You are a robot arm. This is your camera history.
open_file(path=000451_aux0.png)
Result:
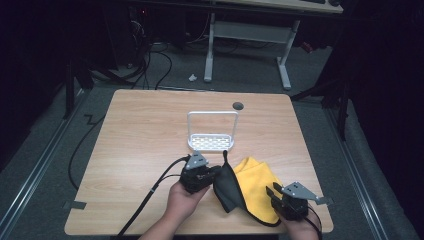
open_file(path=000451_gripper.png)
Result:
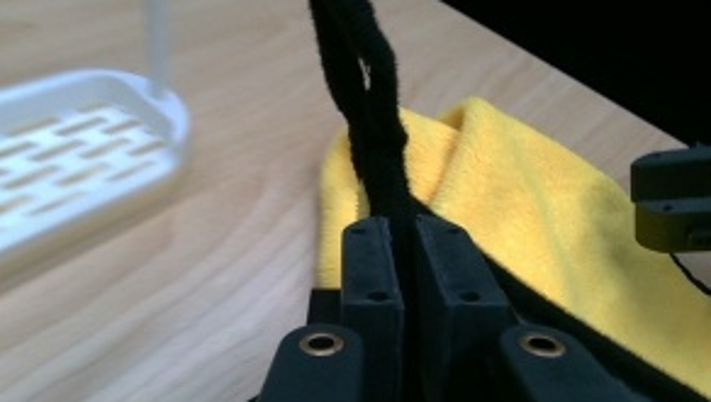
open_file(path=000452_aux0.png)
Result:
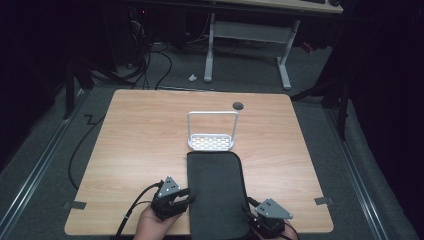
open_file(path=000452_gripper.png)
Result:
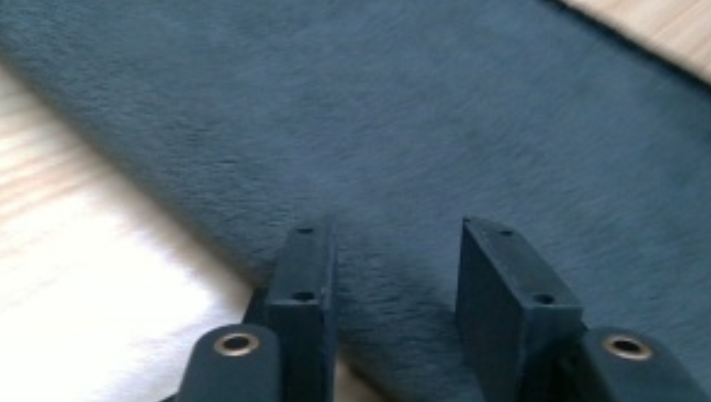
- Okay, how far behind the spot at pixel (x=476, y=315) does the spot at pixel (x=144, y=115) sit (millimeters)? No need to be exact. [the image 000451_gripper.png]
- 161 millimetres
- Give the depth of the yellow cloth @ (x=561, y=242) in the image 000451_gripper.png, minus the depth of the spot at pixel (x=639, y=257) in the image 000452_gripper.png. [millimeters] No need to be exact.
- 87 millimetres
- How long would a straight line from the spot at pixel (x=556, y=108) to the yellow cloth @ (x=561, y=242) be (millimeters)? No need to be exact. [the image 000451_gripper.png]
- 168 millimetres
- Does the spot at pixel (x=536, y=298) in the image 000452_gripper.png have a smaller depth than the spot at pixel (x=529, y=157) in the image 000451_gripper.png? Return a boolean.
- true
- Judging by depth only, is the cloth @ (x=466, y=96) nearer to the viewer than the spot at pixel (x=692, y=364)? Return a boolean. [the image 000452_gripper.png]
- false
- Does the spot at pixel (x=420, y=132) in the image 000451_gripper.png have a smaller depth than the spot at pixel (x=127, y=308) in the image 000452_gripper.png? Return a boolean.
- false
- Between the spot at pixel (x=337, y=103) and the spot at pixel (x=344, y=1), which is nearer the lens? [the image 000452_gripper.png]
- the spot at pixel (x=337, y=103)
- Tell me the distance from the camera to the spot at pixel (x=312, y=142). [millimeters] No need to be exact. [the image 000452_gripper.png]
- 150 millimetres
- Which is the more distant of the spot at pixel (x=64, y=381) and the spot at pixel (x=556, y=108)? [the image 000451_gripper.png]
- the spot at pixel (x=556, y=108)
